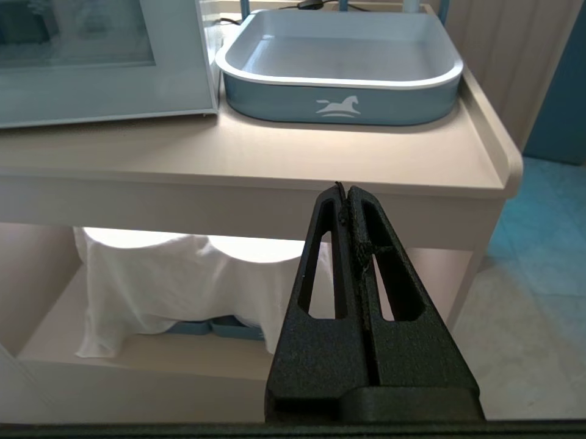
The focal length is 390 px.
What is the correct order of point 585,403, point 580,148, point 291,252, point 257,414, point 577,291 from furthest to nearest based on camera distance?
point 580,148 → point 577,291 → point 585,403 → point 257,414 → point 291,252

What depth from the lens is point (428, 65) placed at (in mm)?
669

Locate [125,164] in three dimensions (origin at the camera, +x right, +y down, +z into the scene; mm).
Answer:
(-194, -63, 473)

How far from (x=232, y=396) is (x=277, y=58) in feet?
2.27

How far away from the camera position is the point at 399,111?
515 mm

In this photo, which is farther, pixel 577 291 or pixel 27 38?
pixel 577 291

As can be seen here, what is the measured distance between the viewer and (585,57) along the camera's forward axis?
175.6cm

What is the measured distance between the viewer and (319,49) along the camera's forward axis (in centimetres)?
75.2

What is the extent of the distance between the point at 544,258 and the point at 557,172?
0.63 metres

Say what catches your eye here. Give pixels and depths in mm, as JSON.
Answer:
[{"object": "door", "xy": [61, 92], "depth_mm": 499}]

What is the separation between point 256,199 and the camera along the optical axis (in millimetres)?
472

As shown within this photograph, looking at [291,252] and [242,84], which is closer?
[242,84]

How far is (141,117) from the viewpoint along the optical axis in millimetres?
531

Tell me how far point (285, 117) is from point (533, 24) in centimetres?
78.6

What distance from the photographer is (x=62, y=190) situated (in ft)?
1.64

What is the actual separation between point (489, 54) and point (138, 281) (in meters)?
0.99

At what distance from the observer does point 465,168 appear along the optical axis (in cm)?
45.1

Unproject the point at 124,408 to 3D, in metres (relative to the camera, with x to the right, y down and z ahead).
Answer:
(-0.398, 0.448, 0.963)
